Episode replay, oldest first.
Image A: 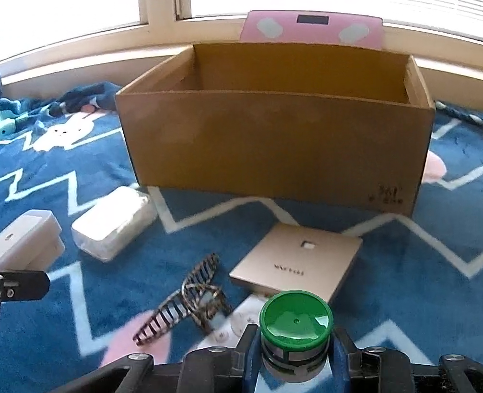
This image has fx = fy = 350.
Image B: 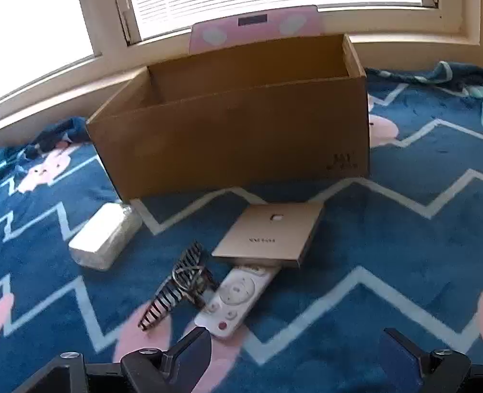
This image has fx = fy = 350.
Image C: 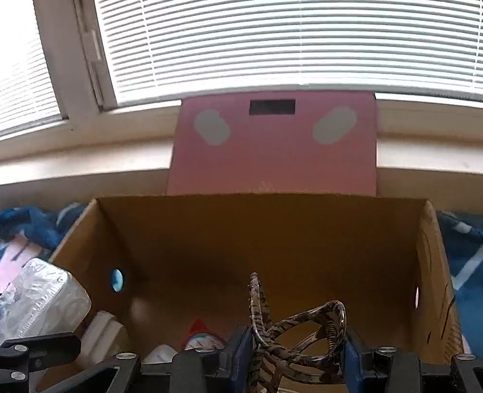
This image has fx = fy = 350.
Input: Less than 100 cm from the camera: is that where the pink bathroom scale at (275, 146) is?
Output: Yep
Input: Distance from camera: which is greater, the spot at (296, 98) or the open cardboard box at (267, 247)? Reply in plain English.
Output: The more distant is the spot at (296, 98).
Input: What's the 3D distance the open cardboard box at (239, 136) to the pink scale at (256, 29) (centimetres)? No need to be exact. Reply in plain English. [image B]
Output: 38 cm or so.
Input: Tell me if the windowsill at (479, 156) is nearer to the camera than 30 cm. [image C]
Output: Nope
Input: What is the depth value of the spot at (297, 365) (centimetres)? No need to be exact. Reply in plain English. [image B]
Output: About 24 cm.
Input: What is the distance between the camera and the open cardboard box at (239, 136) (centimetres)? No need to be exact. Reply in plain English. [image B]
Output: 41 cm.
